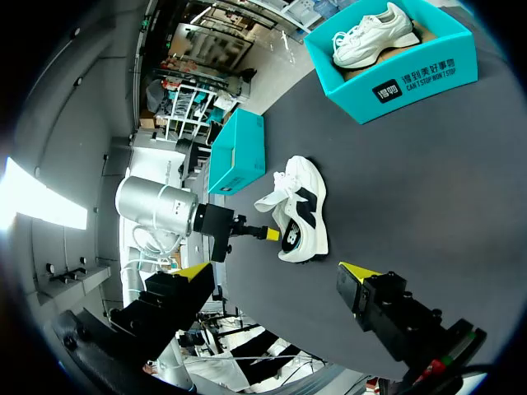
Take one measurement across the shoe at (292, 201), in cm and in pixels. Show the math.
Actual size ≈ 23.1 cm
Edge pixels: (279, 173), (317, 254)
Size in the image = √((317 − 279)² + (254 − 173)²) = 89 px
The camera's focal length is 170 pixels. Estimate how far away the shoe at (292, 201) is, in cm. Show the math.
Distance from the camera = focal length × actual size ÷ size in the image = 170 × 23.1 ÷ 89 = 44.1 cm
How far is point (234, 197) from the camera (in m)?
0.93
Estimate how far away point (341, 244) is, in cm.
38.8
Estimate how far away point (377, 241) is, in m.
0.32
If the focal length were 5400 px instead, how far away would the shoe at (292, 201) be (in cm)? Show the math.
Distance from the camera = focal length × actual size ÷ size in the image = 5400 × 23.1 ÷ 89 = 1401.6 cm
